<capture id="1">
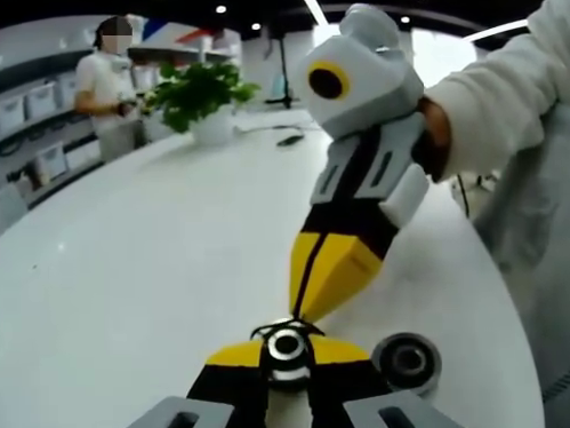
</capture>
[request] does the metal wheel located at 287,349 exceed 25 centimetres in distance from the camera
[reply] No.
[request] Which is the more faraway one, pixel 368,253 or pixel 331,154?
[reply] Pixel 331,154.
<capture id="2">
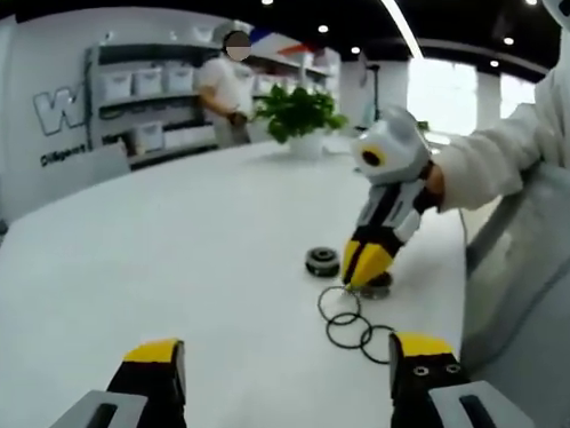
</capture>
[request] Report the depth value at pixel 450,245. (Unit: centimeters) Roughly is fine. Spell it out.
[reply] Thirty-three centimetres.
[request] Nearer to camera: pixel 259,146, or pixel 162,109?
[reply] Pixel 259,146.
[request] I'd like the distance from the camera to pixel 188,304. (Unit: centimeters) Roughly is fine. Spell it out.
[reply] Twenty-three centimetres.
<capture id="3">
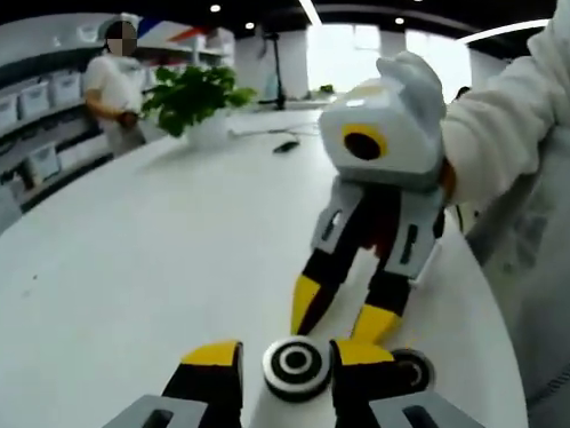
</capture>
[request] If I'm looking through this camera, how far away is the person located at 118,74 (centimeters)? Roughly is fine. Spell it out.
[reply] One hundred six centimetres.
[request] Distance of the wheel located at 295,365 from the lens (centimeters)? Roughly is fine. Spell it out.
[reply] Twelve centimetres.
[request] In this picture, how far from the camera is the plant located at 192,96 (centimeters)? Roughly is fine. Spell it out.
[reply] Sixty-one centimetres.
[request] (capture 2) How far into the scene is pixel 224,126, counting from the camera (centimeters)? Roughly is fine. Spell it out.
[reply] One hundred sixty-one centimetres.
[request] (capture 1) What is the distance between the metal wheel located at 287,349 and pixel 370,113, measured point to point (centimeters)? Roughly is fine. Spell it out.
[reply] Fifteen centimetres.
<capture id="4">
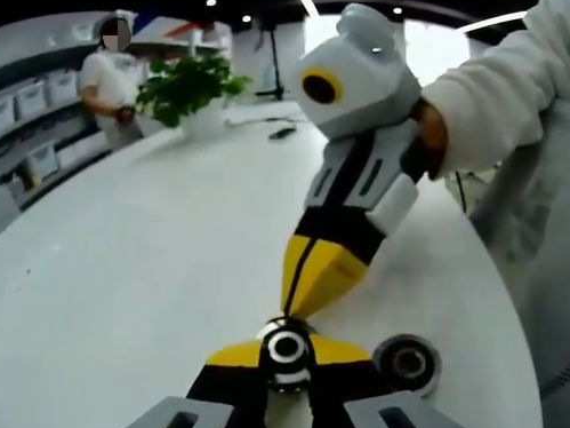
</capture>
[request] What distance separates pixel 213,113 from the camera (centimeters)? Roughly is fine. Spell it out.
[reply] Seventy centimetres.
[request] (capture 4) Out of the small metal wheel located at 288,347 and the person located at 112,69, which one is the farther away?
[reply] The person.
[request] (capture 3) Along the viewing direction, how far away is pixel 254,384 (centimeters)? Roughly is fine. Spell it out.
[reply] Thirteen centimetres.
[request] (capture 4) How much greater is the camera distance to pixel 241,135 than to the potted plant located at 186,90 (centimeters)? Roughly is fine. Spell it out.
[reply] Ten centimetres.
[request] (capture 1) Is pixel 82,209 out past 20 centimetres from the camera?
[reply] Yes.
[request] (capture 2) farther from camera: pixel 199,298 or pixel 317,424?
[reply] Pixel 199,298.
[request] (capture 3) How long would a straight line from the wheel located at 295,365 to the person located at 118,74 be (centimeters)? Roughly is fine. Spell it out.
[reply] One hundred seventy centimetres.
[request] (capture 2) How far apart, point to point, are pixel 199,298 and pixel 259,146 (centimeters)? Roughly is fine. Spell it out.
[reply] One hundred twenty-seven centimetres.
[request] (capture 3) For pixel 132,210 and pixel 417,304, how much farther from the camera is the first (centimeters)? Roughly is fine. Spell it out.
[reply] Twenty centimetres.
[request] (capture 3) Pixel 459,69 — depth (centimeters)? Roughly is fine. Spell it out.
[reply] Three hundred forty-six centimetres.
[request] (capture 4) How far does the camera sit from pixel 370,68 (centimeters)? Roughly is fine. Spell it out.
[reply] Eleven centimetres.
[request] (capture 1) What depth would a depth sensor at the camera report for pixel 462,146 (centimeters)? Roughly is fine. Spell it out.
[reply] Fifteen centimetres.
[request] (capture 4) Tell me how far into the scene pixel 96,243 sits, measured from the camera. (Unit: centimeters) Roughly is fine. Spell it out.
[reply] Twenty-six centimetres.
